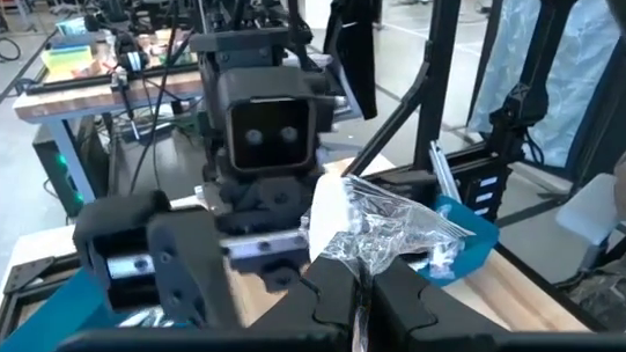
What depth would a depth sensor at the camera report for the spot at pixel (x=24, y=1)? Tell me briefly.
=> Its depth is about 5.5 metres.
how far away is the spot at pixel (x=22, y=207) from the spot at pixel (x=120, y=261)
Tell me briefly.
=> Straight line: 2.7 metres.
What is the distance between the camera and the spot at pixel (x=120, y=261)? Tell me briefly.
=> It's roughly 0.2 metres from the lens.
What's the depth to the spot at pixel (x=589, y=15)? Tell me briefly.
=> 1.9 metres from the camera.
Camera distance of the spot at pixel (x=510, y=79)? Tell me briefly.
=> 2.4 metres or so.
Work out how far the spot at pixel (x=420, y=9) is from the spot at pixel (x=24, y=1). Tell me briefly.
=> They're about 5.7 metres apart.
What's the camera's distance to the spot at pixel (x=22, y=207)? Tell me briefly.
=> I'd estimate 2.3 metres.
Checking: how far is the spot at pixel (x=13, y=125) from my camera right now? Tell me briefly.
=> It's 3.3 metres away.
